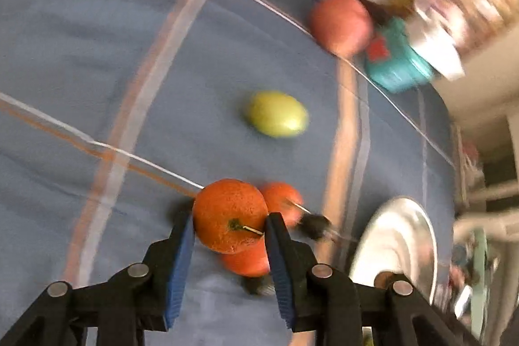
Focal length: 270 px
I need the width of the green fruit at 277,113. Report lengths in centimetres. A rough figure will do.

4 cm.

